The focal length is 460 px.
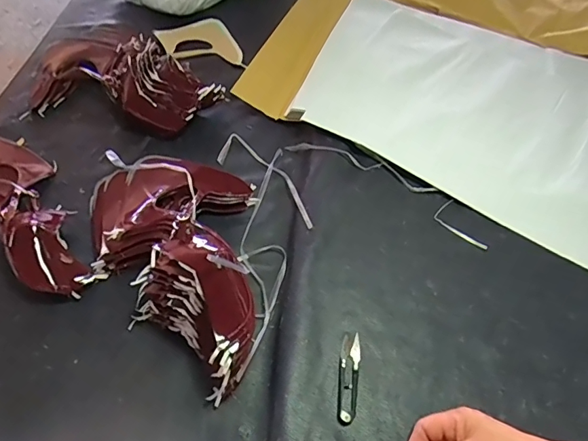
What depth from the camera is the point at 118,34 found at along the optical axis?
87.1 cm

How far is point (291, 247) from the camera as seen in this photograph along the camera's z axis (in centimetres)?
62.2

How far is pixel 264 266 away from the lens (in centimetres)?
62.3

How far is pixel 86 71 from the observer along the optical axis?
0.772 m

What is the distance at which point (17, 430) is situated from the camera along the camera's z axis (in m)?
0.497

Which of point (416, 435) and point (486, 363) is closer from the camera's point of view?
point (416, 435)

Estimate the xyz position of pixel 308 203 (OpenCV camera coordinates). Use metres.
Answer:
(0.020, -0.023, 0.642)

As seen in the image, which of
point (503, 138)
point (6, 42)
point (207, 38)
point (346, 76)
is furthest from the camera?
point (6, 42)

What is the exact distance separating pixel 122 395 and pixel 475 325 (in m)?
0.427

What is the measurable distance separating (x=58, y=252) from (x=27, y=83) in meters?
0.402

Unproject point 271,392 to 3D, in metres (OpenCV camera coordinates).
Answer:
(-0.025, 0.190, 0.508)

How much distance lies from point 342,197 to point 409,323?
0.645 ft

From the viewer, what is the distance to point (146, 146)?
75.2cm

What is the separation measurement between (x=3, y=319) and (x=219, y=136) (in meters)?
0.405

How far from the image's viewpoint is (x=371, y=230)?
634 millimetres

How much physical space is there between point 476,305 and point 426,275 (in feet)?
0.231

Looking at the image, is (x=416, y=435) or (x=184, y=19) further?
(x=184, y=19)

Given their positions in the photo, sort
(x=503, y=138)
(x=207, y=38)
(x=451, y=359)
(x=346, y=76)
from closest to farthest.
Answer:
(x=451, y=359)
(x=503, y=138)
(x=346, y=76)
(x=207, y=38)

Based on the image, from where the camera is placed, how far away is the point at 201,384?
52.8 cm

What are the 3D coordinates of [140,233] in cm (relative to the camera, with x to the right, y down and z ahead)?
(-19.0, 1.6, 57.2)

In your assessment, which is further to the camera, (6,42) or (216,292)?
(6,42)

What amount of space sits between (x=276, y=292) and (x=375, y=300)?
127 millimetres

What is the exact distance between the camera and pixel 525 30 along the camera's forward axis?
0.963m
